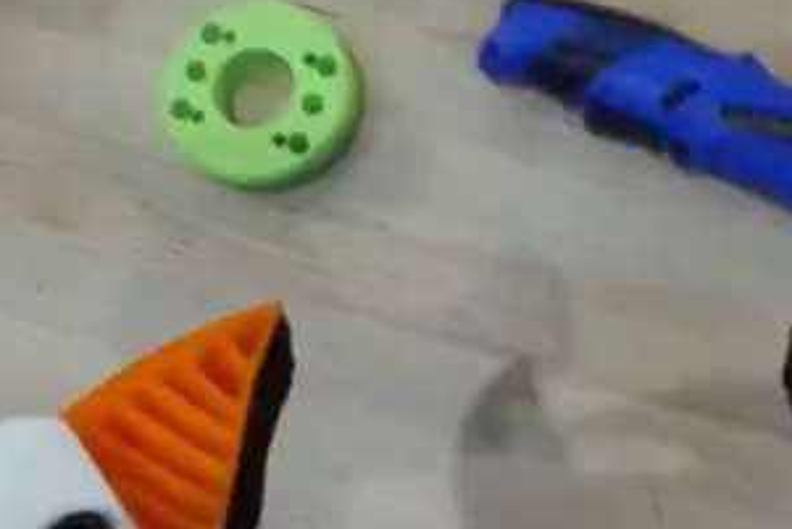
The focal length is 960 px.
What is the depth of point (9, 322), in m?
0.45
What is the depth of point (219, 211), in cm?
45.0
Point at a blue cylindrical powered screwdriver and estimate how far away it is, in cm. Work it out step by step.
Position in the image: (677, 96)
Endpoints: (711, 172), (754, 56)
Size in the image = √((754 − 711)² + (172 − 56)²) = 124 px
Real size ≈ 5.3 cm
Depth = focal length × real size ÷ size in the image = 960 × 5.3 ÷ 124 = 41.0 cm
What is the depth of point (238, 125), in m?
0.45
